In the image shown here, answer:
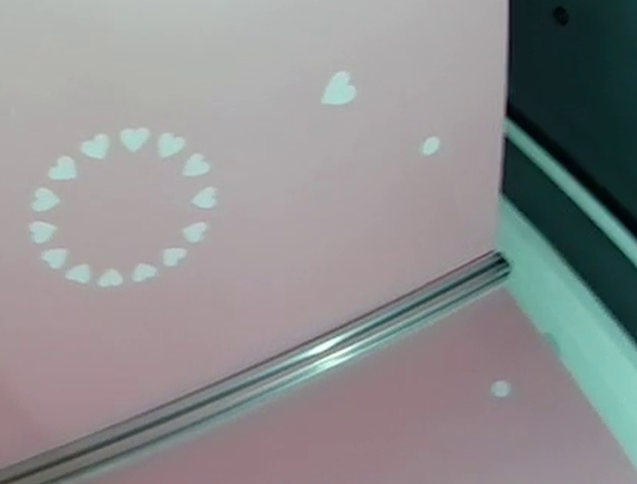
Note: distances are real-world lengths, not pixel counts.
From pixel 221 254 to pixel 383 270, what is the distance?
0.228 meters

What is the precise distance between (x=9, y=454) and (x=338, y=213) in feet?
1.591

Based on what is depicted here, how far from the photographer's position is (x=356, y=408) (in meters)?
0.757

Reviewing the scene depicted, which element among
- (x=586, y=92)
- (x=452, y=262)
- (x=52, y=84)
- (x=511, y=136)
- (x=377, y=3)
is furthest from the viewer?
(x=586, y=92)

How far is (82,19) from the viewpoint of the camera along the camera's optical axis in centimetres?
42.1

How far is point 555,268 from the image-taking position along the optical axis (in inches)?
107.37

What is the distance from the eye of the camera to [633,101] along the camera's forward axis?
2984 mm

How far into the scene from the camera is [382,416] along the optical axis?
0.746 meters

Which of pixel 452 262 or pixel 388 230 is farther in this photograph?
pixel 452 262

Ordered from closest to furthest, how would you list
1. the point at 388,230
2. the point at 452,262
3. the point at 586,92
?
the point at 388,230
the point at 452,262
the point at 586,92

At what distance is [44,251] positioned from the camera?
53.0cm

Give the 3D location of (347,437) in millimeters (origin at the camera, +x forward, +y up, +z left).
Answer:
(731, -229, -37)

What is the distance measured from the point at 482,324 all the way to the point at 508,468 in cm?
20.2

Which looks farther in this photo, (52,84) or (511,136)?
(511,136)

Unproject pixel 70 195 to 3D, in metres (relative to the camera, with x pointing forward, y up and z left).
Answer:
(0.509, 0.039, 0.207)

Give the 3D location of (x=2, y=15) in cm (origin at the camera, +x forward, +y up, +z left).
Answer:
(38.7, 16.0, 21.8)

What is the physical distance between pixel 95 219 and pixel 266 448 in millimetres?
352

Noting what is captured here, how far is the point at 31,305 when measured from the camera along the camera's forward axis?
1.834 ft

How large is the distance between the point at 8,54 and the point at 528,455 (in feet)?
2.215

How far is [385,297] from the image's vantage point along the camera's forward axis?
0.816 m

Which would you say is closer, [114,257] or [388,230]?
[114,257]

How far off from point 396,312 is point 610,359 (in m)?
2.033

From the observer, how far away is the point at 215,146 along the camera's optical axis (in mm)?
551
